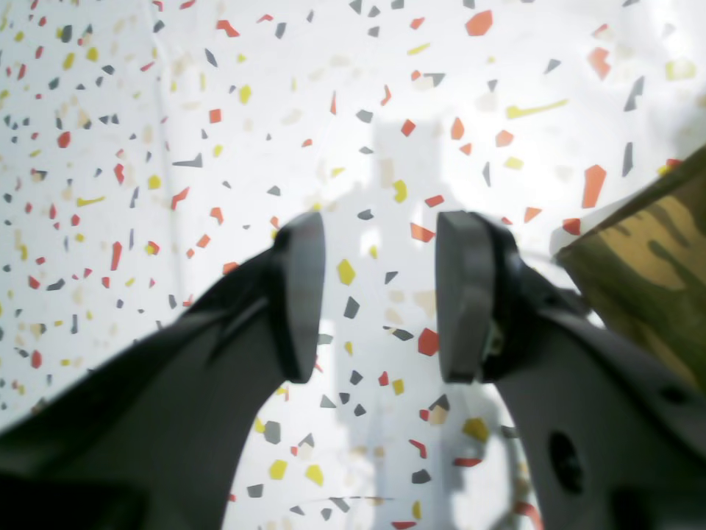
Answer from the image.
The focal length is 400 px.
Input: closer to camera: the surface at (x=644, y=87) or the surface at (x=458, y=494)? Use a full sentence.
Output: Between the surface at (x=458, y=494) and the surface at (x=644, y=87), the nearer to the camera turns out to be the surface at (x=644, y=87).
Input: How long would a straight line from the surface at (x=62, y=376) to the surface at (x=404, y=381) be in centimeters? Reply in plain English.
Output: Straight-line distance, the surface at (x=62, y=376) to the surface at (x=404, y=381): 27.3 centimetres.
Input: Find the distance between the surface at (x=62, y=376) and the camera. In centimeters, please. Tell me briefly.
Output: The camera depth at the surface at (x=62, y=376) is 32.4 centimetres.
